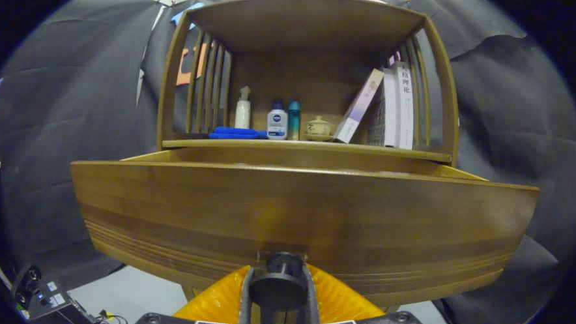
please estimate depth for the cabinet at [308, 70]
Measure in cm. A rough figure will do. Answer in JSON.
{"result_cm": 65}
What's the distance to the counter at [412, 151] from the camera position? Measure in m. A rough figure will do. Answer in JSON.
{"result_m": 0.31}
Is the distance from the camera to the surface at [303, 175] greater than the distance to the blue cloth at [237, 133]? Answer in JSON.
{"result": false}
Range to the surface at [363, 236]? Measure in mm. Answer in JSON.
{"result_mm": 131}
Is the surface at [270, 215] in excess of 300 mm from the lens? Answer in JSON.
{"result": false}
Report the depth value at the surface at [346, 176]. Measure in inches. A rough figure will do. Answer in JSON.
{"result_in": 5}
